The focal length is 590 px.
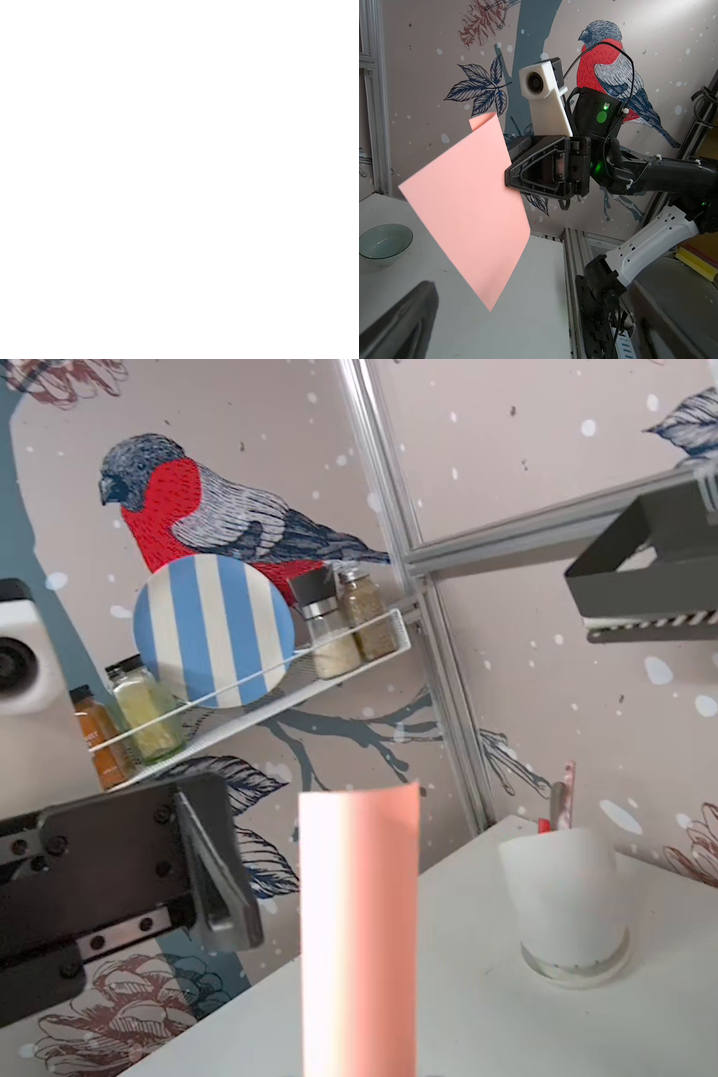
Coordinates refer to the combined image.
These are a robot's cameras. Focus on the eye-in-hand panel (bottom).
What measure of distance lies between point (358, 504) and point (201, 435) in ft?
0.76

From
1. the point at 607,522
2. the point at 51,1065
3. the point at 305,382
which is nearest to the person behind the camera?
the point at 607,522

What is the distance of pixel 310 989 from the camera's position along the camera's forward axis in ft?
0.28

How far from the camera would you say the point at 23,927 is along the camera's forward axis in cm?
22.3

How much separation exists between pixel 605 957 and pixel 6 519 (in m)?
0.79

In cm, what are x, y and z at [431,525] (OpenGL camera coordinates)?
(10.4, 25.1, -87.2)

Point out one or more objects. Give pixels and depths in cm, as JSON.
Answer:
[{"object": "doubled sheet", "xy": [359, 943], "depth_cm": 8.4}, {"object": "white cup", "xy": [569, 906], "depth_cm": 57.2}]

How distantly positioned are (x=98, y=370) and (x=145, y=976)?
71.0 centimetres

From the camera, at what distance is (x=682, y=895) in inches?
26.60

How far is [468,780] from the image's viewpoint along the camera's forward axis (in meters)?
1.01

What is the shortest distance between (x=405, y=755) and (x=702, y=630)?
56.9 cm

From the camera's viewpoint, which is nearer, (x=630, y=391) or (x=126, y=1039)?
(x=630, y=391)

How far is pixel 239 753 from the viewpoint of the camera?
33.05 inches

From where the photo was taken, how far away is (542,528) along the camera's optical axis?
652mm

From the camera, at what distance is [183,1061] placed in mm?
700

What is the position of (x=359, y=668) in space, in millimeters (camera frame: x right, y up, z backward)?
(1, 59, -806)

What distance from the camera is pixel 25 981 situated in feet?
0.71

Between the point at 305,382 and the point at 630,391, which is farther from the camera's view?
the point at 305,382
